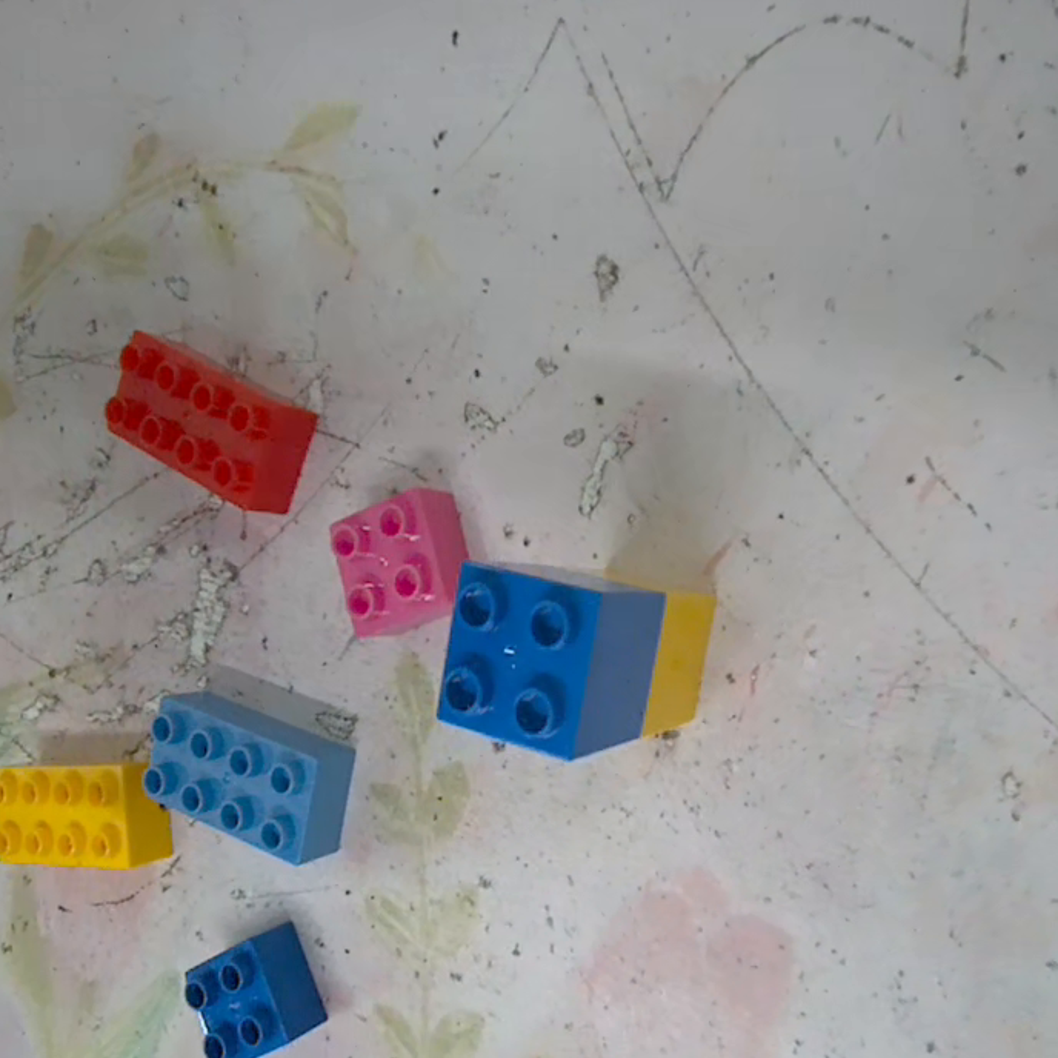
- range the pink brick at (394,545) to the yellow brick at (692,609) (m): 0.086
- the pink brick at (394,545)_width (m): 0.037
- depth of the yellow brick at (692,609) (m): 0.251
